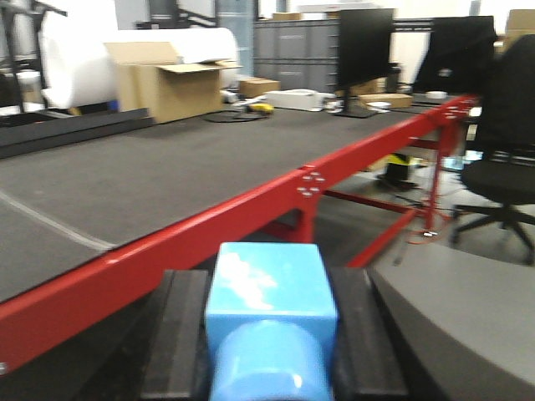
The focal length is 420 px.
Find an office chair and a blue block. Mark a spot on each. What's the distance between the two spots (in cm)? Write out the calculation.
Office chair: at (510, 125), depth ≈ 228.4 cm
Blue block: at (269, 296), depth ≈ 9.9 cm
Offset across the image ≈ 136.2 cm
Depth offset = 228.4 - 9.9 = 218.5 cm
Distance = √(offset across the image² + depth offset²) = √(136.2² + 218.5²) = 257.5 cm
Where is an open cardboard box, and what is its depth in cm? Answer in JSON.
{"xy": [168, 83], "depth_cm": 172.0}
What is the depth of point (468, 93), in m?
2.430
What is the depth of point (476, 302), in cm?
178.0
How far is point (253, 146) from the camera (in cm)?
140.9
